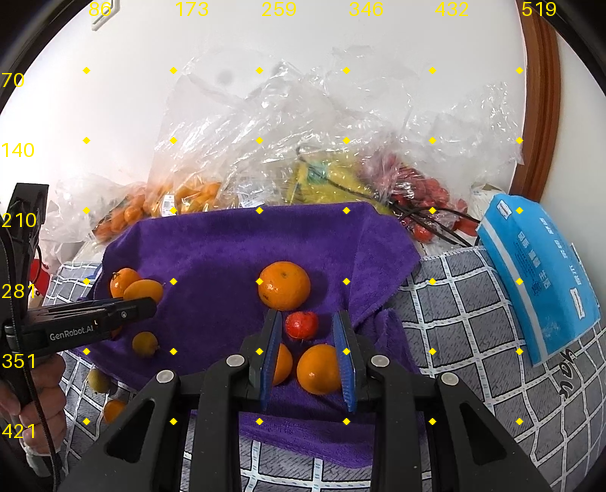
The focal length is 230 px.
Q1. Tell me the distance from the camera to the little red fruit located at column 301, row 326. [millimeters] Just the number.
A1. 160

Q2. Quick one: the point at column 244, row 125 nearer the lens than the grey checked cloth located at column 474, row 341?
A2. No

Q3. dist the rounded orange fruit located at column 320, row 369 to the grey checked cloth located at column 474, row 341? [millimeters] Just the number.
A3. 124

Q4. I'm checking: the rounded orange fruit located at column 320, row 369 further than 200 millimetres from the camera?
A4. No

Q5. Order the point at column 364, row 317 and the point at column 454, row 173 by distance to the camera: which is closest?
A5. point at column 364, row 317

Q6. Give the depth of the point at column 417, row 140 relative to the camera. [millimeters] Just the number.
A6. 261

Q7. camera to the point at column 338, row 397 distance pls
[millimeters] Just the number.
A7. 131

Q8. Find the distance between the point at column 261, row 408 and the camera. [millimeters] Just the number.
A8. 66

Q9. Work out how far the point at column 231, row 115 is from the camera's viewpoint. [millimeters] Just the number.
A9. 277

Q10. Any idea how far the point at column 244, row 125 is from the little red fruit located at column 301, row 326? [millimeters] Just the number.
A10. 272

